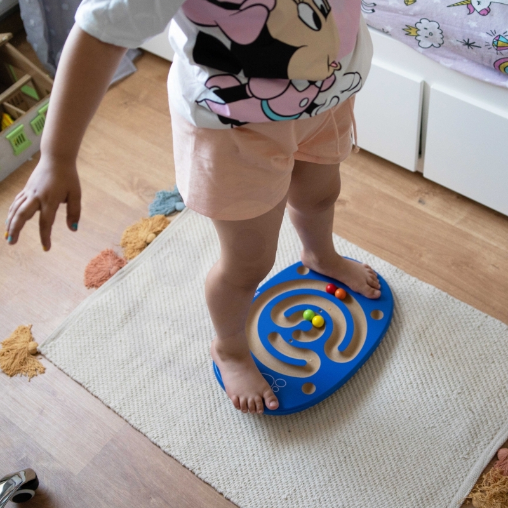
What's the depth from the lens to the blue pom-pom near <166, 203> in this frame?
1.77 meters

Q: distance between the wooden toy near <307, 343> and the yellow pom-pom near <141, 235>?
0.41 meters

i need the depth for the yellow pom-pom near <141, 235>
1.73 meters

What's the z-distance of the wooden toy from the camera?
1.53 meters

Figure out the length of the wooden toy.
0.33 meters

